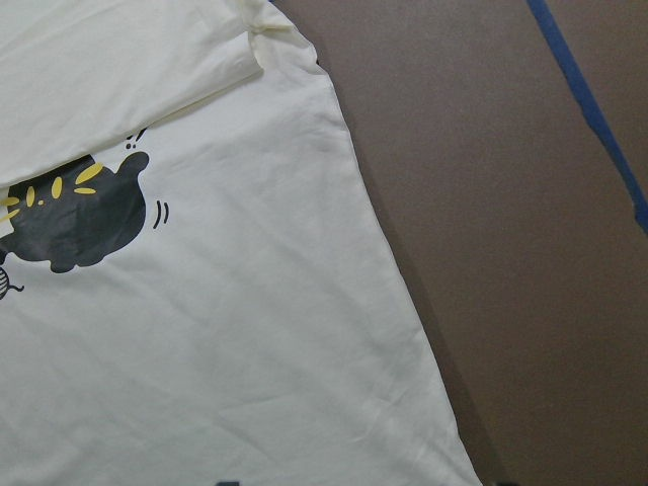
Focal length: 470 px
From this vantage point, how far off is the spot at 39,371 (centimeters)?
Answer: 36.2 centimeters from the camera.
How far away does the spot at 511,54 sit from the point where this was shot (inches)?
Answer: Estimated at 12.0 inches.
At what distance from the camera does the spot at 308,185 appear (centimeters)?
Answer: I'd estimate 32.8 centimeters.
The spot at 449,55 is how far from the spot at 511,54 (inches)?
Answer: About 1.6 inches apart.
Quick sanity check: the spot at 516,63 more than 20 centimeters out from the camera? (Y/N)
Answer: Y
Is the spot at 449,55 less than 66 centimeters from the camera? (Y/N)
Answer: Y
